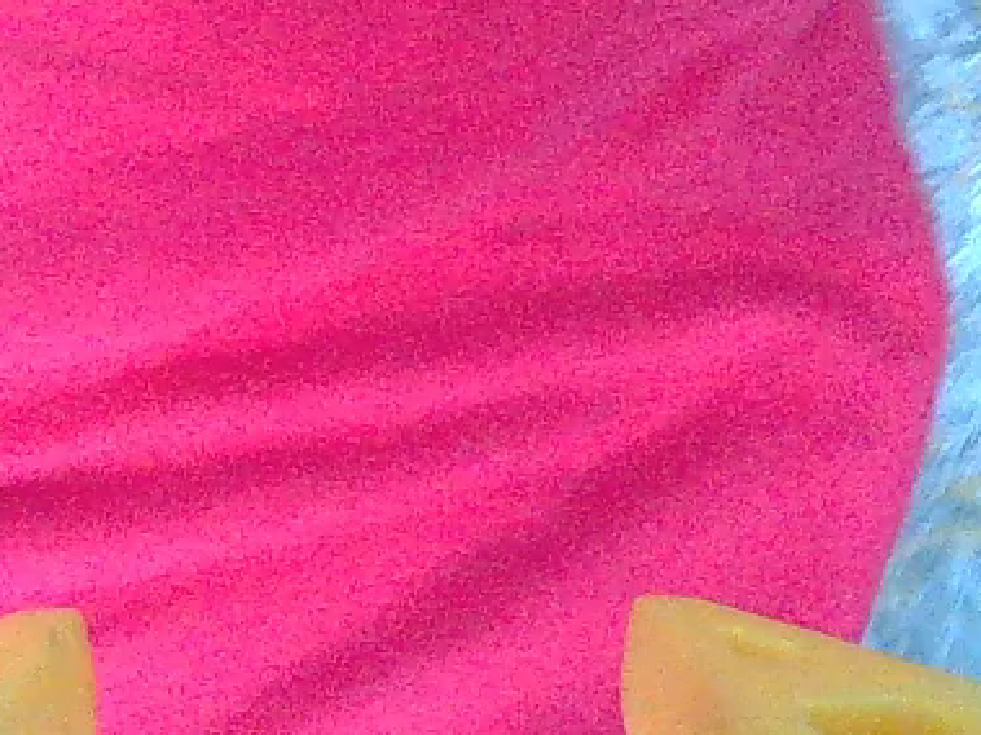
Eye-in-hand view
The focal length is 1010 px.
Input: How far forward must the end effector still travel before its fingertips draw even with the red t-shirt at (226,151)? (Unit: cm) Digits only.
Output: 7.4
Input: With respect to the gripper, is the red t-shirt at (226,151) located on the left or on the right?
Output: left
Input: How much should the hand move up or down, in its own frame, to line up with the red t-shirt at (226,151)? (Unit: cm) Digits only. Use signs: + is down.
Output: -2.4
